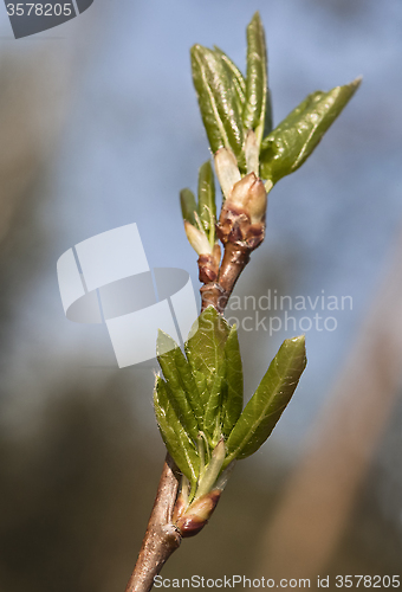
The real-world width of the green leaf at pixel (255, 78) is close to 3 mm.
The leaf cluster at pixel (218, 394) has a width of 22 mm.
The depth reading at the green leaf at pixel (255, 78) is 94 mm.
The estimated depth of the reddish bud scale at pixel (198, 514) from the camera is 72 mm.
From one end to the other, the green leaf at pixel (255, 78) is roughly 22 mm.
